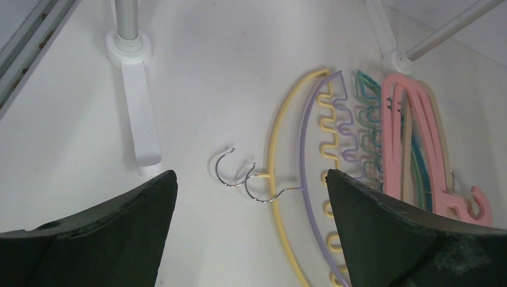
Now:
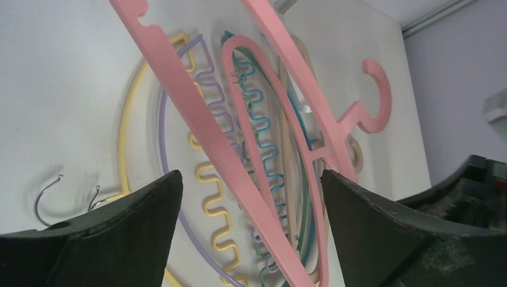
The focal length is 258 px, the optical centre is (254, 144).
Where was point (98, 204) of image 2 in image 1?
[252, 176]
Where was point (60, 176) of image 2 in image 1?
[233, 149]
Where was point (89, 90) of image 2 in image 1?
[259, 97]
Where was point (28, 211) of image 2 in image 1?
[210, 170]
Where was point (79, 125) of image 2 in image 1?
[249, 119]
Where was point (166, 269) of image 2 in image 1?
[289, 248]
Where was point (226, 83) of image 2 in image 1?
[355, 111]
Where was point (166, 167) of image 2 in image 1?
[301, 165]
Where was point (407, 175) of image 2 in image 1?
out of view
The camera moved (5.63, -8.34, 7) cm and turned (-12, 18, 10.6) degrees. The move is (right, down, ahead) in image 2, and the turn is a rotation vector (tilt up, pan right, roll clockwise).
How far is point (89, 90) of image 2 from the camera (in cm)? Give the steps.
Match in image 1: (259, 97)
Lens distortion: small
Corrected for the turn = (259, 97) rotated by (12, -18, -10.6) degrees = (158, 42)
Shift in x = 158 - 89 = 69 px
Pixels from centre = 158 - 254 = -96 px
Depth = (focal length * move right - pixels from centre * move ahead) / shift = (258 * 5.63 - (-96) * 7) / 69 = (1452.54 - (-672)) / 69 = 2124.54 / 69 = 30.8 cm
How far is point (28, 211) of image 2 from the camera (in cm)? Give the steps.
Match in image 1: (210, 170)
Lens distortion: small
Corrected for the turn = (210, 170) rotated by (12, -18, -10.6) degrees = (120, 132)
Shift in x = 120 - 28 = 92 px
Pixels from centre = 120 - 254 = -134 px
Depth = (focal length * move right - pixels from centre * move ahead) / shift = (258 * 5.63 - (-134) * 7) / 92 = (1452.54 - (-938)) / 92 = 2390.54 / 92 = 26.0 cm
